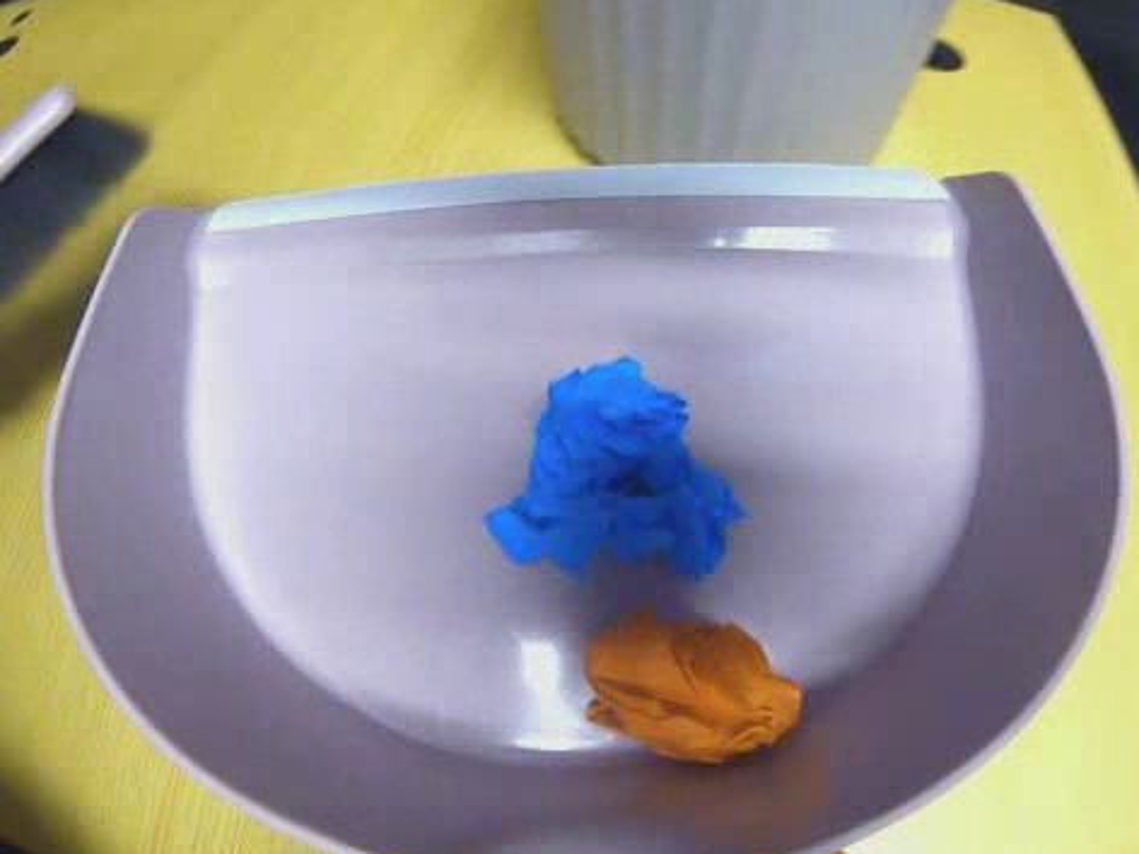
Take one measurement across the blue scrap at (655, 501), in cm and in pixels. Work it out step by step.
Physical size: about 4.6 cm
Edge pixels: (535, 441), (725, 536)
Size in pixels = sqrt((725 - 535)^2 + (536 - 441)^2) = 212 px
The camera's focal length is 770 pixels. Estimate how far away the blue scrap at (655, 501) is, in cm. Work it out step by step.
Distance from the camera = focal length * physical size / size in pixels = 770 * 4.6 / 212 = 16.7 cm
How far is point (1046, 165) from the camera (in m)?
0.30
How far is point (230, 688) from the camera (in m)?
0.13
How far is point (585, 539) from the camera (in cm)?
15.8
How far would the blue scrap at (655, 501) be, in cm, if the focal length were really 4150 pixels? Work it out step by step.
Distance from the camera = focal length * physical size / size in pixels = 4150 * 4.6 / 212 = 90.0 cm
